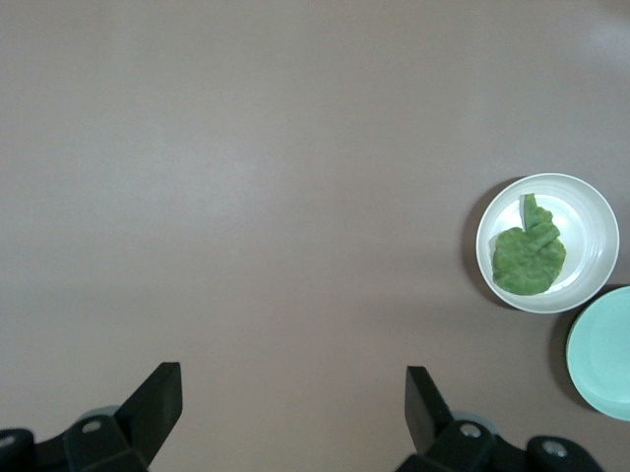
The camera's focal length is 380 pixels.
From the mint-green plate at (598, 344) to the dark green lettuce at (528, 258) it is 6.8 inches.
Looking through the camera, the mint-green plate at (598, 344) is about 21.8 inches away.
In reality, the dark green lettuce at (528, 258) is 3.9 inches wide.
